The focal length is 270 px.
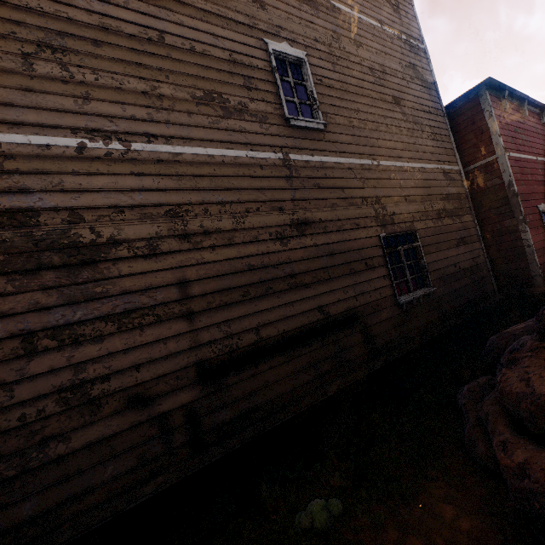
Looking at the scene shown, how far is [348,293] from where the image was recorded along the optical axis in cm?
511

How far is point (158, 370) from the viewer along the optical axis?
10.8 feet

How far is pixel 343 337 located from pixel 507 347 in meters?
3.29

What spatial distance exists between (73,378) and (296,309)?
3.00 m

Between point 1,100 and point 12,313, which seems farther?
point 1,100

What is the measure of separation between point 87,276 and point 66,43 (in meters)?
2.95

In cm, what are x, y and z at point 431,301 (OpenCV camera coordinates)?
(375, 69, 643)

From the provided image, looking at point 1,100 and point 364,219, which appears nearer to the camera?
point 1,100

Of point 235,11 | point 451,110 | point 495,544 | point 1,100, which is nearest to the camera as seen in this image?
point 495,544

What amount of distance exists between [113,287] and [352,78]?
22.2ft

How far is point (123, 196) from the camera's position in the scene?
3.44 metres

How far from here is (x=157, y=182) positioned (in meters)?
3.67

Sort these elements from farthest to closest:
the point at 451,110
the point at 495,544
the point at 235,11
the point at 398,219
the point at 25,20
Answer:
the point at 451,110
the point at 398,219
the point at 235,11
the point at 25,20
the point at 495,544

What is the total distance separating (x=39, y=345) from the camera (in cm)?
279

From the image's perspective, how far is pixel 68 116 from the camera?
3283 mm

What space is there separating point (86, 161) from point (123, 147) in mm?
483

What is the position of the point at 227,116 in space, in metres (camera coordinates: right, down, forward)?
(-0.73, -2.54, 4.42)

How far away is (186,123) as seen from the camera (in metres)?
4.04

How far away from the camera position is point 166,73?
13.2 feet

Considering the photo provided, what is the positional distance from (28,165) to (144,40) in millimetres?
2517

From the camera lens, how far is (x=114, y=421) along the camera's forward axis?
3.00 m

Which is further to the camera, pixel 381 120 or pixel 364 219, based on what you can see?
pixel 381 120

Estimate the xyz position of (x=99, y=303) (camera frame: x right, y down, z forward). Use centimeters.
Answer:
(-198, 36, 311)
